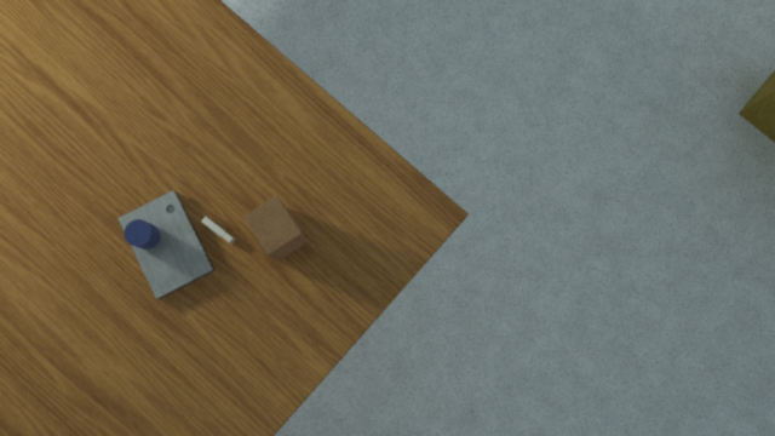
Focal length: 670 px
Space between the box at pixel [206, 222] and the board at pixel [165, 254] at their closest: 1.6 cm
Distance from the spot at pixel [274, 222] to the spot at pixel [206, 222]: 14.2 cm
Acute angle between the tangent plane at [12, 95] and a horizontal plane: 0 degrees
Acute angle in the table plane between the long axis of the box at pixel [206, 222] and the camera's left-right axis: 37 degrees
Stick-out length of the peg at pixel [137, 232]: 4.1 cm
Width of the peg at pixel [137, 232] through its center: 4.1 cm
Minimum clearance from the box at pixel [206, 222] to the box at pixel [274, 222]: 3.6 cm
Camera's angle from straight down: 10 degrees
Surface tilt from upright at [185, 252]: 90 degrees
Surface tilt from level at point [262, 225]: 0 degrees
